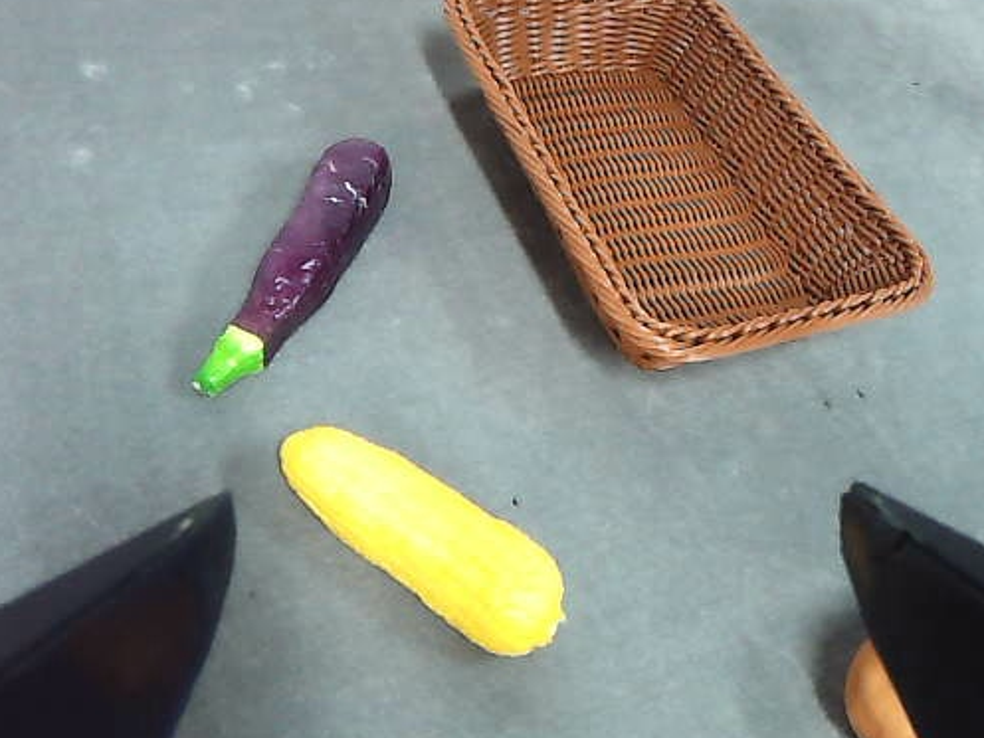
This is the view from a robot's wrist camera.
To line the gripper up with the yellow vegetable at pixel (x=484, y=576) in its own frame, it must move 134 millimetres down.
For alignment with the yellow vegetable at pixel (x=484, y=576), the direction of travel is left.
Ignoring sideways offset, the yellow vegetable at pixel (x=484, y=576) is ahead of the fingertips along the gripper's axis by 173 millimetres.
From the hand's current position, the eggplant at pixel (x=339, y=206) is to the left.
Relative to the jaws, the side-to-side position of the basket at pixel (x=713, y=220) is 106 millimetres to the right.
Ignoring sideways offset, the basket is ahead of the fingertips along the gripper's axis by 431 millimetres.
The image puts the eggplant at a depth of 449 millimetres.
